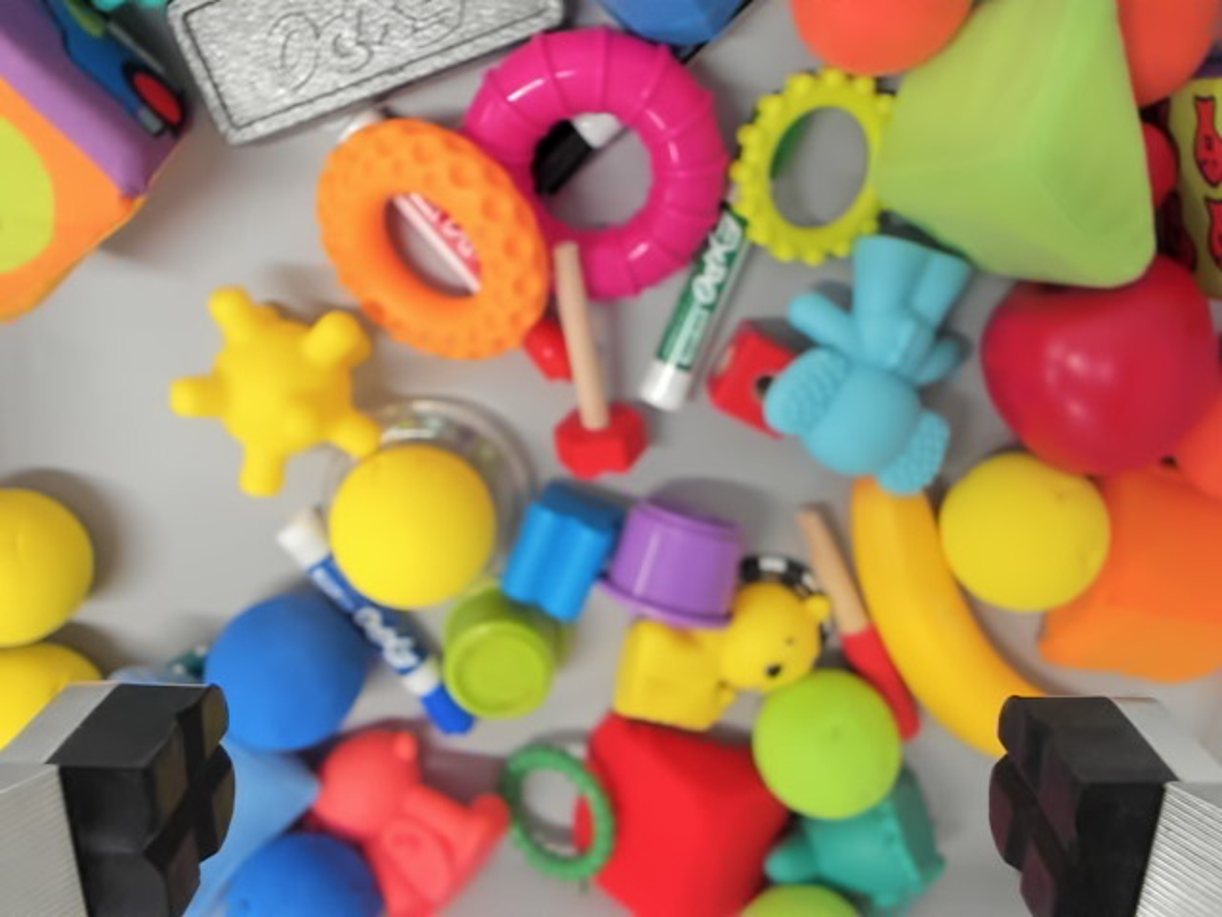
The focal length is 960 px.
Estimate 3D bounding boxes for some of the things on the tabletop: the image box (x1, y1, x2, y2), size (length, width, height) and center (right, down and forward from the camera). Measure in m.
1. yellow spiky toy: [729, 69, 892, 266], [0.064, 0.056, 0.028], [0.071, -0.105, 0.352] m
2. yellow spiky toy: [172, 288, 380, 497], [0.073, 0.059, 0.059], [-0.118, -0.028, 0.362] m
3. purple cup: [603, 501, 743, 629], [0.049, 0.039, 0.054], [0.026, 0.036, 0.387] m
4. yellow banana: [852, 480, 1044, 757], [0.125, 0.042, 0.041], [0.131, 0.062, 0.402] m

